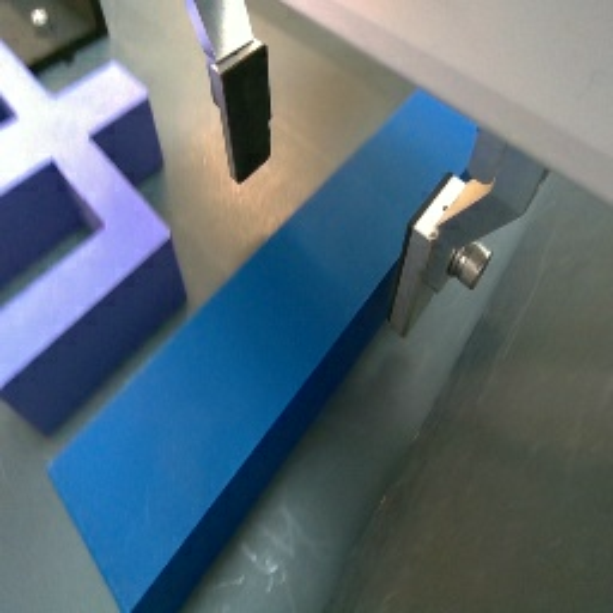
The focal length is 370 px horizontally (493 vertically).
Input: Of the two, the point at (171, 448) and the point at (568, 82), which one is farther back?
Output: point at (171, 448)
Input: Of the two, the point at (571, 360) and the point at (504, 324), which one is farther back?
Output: point at (504, 324)
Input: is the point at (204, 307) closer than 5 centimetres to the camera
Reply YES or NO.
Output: NO
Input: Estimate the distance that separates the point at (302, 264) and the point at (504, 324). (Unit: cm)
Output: 7.7
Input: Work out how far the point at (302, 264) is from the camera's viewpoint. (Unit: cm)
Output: 12.5
